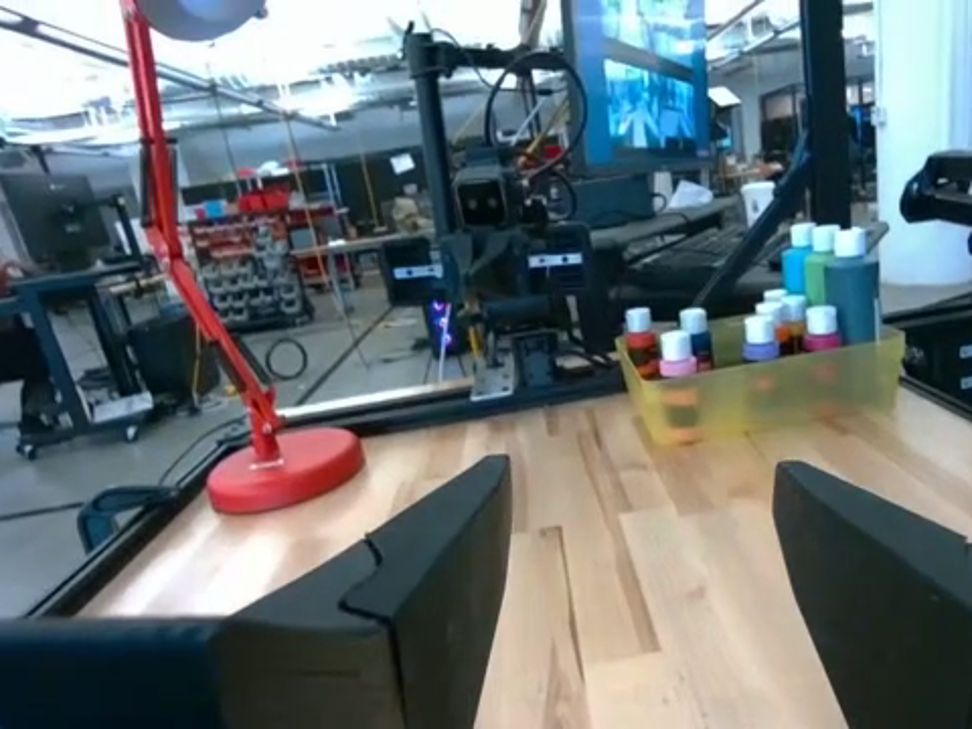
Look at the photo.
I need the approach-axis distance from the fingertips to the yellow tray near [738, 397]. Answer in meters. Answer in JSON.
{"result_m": 0.356}
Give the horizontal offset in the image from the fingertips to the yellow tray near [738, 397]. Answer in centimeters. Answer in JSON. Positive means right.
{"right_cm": 10.2}
